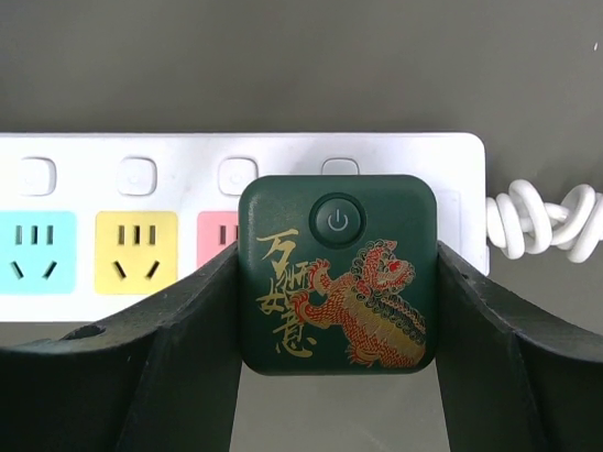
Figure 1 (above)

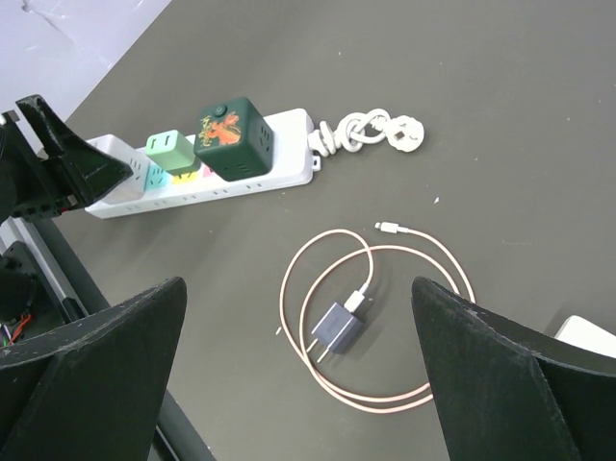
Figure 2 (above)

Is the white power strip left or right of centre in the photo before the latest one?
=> right
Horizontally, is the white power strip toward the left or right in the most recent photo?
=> left
